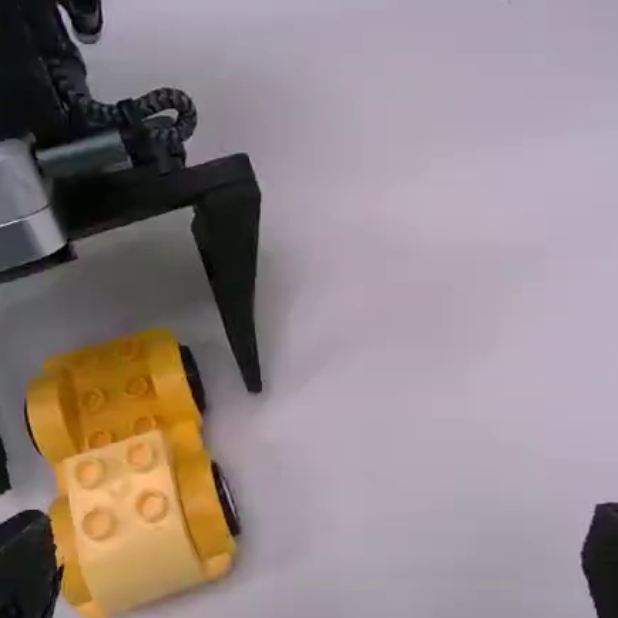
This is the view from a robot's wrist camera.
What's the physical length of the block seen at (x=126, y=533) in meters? My estimate is 0.094 meters.
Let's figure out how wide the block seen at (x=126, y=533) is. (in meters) About 0.052 meters, judging by the image.
